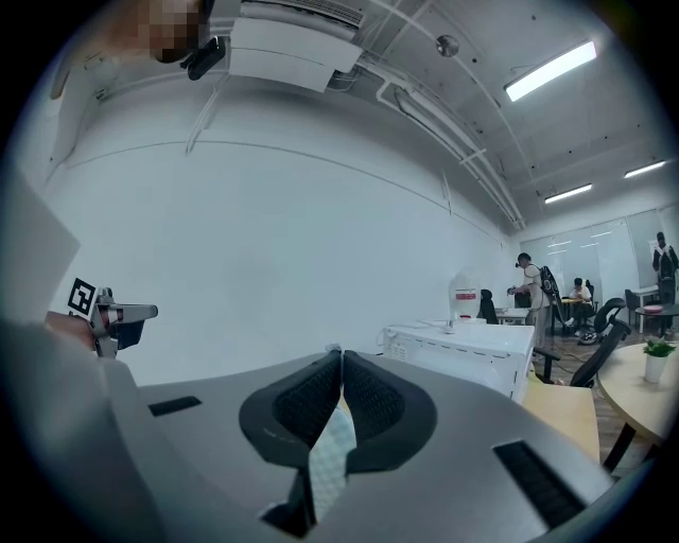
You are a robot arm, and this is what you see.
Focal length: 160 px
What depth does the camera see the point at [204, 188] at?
approximately 69.9 centimetres

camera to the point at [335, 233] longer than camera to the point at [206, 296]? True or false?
true

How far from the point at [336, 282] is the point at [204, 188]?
approximately 99.0 centimetres

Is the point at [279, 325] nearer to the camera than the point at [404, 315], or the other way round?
the point at [279, 325]

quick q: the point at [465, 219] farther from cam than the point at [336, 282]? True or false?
true

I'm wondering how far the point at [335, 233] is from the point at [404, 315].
approximately 79.6 centimetres

